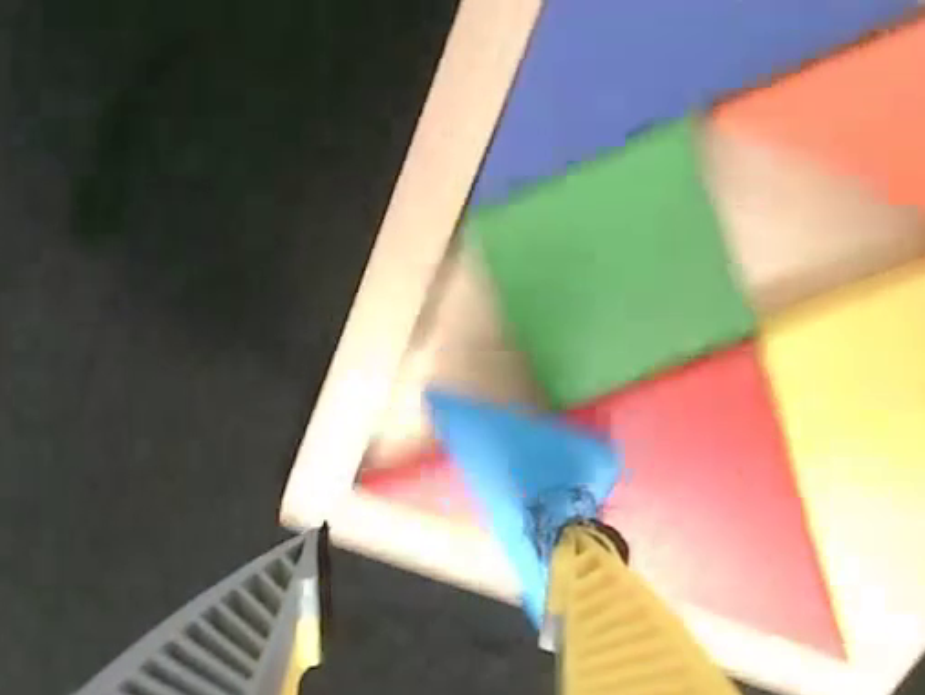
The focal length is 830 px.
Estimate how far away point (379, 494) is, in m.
0.142
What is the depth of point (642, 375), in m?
0.133
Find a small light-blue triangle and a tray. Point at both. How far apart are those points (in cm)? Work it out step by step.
Small light-blue triangle: at (510, 459), depth ~ 13.7 cm
Tray: at (392, 311), depth ~ 12.9 cm
Difference across the image ~ 3.1 cm
Depth difference = 13.7 - 12.9 = 0.8 cm
Distance = sqrt(difference across the image**2 + depth difference**2) = sqrt(3.1**2 + 0.8**2) = 3.2 cm
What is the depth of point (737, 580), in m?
0.147
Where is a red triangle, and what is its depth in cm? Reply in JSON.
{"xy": [701, 483], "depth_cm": 14.0}
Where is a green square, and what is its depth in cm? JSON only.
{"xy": [611, 266], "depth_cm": 12.6}
